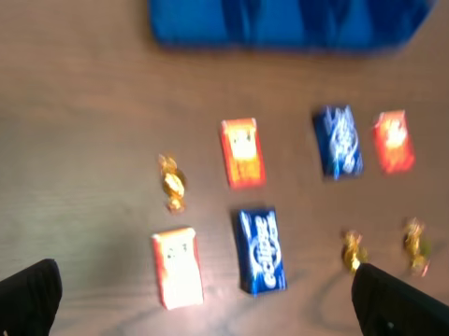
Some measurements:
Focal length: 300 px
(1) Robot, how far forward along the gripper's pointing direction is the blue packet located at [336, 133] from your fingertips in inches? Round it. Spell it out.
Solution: Eleven inches.
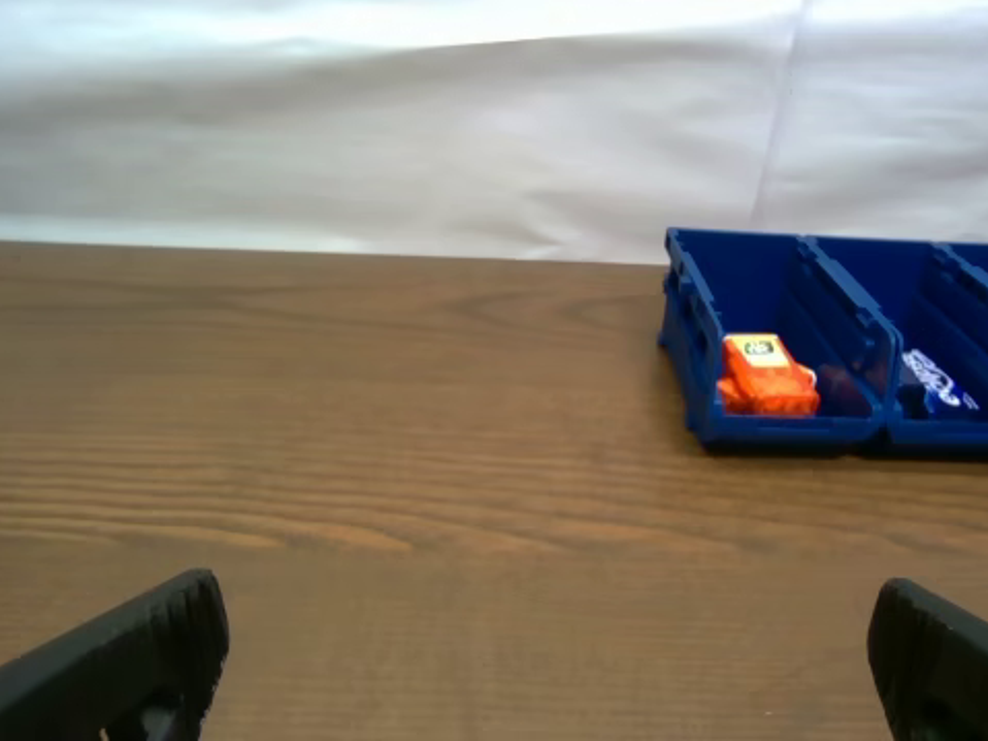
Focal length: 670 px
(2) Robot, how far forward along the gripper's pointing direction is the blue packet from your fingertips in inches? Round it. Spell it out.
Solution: Eleven inches.
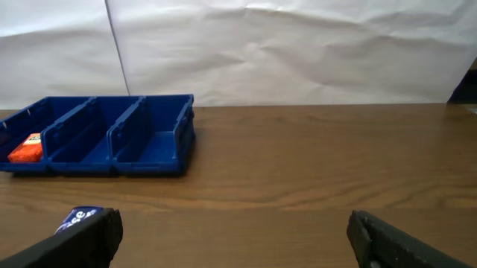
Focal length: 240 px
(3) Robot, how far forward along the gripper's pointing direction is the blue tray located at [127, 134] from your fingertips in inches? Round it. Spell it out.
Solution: Ten inches.
